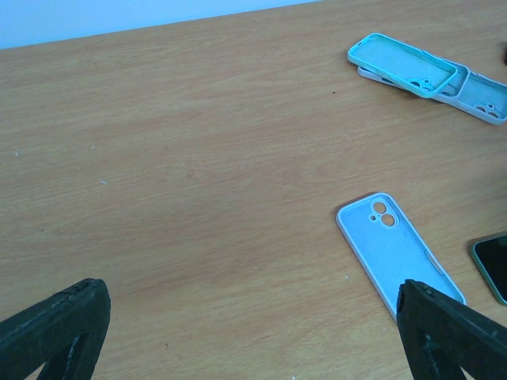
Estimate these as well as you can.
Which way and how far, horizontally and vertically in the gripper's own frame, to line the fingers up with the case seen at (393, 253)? You'd move 157 millimetres right and 148 millimetres down.
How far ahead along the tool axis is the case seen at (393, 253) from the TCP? That'd be 213 millimetres.
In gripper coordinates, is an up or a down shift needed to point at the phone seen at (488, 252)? Shift down.
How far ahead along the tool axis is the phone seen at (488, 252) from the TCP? Looks like 214 millimetres.
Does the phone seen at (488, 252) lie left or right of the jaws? Right.
